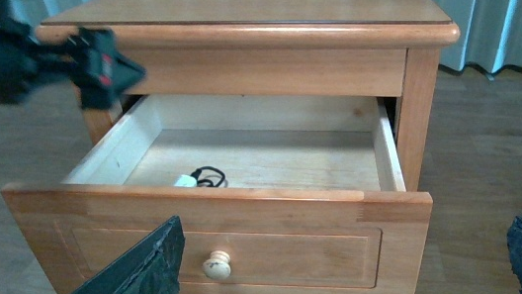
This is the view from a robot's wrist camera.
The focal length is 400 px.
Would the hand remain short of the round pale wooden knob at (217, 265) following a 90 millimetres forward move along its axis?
yes
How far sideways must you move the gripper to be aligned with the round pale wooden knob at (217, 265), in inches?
left: 3.4 inches
